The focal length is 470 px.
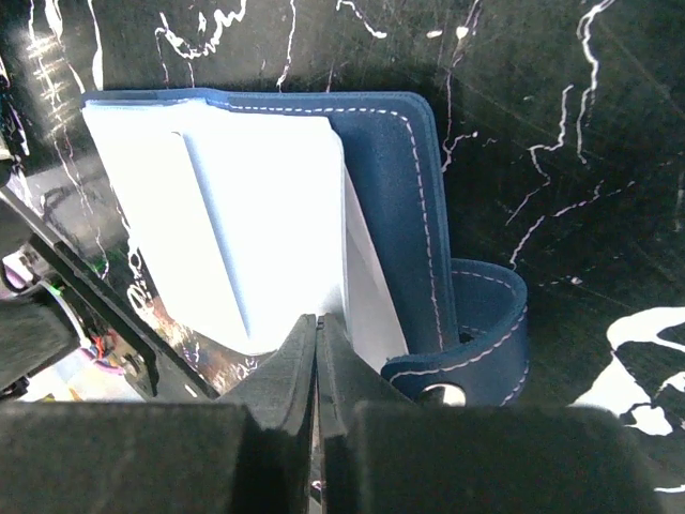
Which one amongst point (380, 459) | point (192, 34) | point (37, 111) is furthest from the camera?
point (37, 111)

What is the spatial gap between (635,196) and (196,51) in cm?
11.5

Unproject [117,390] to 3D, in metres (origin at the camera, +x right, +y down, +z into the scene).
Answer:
(-0.231, 0.136, 0.461)

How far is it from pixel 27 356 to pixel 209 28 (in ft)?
0.304

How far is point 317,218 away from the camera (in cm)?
12.7

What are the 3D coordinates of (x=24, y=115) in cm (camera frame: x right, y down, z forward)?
(-17.3, -7.7, 24.3)

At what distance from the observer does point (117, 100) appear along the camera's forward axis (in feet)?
0.550

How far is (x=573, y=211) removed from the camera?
8.8 centimetres

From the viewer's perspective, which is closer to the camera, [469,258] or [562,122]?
[562,122]

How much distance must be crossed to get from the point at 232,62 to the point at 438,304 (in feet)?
0.275

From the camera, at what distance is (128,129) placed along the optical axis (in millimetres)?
170

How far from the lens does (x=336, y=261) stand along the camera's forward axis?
0.429ft

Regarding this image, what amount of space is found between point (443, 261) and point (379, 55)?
47 millimetres

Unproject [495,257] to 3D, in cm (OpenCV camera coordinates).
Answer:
(3.4, 0.0, 10.4)

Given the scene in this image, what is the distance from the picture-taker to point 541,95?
0.081m

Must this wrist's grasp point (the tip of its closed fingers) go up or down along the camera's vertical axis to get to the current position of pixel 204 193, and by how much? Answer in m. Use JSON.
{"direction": "up", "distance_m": 0.043}

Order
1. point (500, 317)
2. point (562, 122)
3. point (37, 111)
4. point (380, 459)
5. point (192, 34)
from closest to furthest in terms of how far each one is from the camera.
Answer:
point (380, 459) → point (562, 122) → point (500, 317) → point (192, 34) → point (37, 111)

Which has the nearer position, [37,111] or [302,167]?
[302,167]

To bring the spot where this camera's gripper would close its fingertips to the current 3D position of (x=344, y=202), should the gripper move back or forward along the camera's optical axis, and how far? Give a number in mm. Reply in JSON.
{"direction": "back", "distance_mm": 30}

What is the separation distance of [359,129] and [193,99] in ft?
0.202

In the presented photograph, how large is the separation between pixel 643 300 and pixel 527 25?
5.4cm

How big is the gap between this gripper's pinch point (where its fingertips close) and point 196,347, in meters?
0.136

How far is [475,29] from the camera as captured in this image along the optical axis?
0.082 m

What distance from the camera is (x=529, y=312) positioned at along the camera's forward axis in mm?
106

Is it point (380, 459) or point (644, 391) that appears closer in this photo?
point (380, 459)

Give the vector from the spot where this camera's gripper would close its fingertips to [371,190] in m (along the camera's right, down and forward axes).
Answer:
(0.016, -0.037, -0.036)

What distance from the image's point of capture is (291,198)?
0.429 ft
